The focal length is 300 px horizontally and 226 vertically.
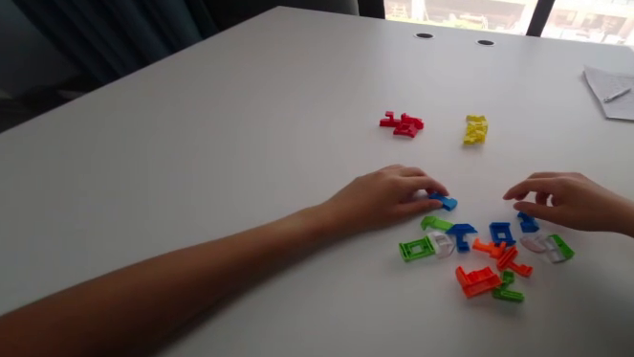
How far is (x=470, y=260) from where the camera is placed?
30.7 centimetres

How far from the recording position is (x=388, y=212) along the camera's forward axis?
34.5 cm

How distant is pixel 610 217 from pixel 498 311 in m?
0.171

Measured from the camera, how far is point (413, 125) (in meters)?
0.496

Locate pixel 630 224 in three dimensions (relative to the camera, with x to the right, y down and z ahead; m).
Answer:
(0.288, 0.065, 0.202)

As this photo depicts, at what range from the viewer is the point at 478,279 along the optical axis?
0.281m

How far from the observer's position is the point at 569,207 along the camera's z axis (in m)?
0.248

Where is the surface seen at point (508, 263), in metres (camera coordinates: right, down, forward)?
(0.202, 0.130, 0.290)

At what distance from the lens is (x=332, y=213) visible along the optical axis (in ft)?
1.126

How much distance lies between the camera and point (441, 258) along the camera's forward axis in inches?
12.62

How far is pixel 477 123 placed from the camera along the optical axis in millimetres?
469

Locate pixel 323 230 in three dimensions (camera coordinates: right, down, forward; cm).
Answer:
(0.9, 7.2, 34.2)

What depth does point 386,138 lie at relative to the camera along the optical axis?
0.516m
